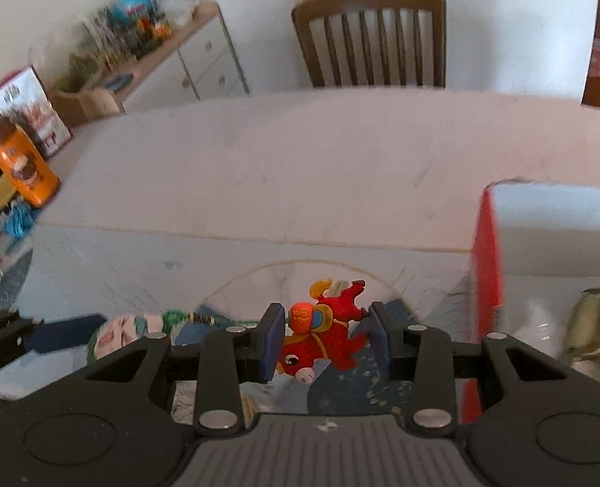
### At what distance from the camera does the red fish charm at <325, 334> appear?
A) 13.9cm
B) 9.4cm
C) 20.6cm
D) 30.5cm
A)

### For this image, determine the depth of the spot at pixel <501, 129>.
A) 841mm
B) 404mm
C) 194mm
B)

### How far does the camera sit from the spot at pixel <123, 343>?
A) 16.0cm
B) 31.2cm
A)

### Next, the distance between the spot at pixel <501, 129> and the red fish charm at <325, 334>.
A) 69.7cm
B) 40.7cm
B)

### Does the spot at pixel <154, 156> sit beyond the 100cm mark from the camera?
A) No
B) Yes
A)

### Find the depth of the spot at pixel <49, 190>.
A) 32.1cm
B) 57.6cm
B)

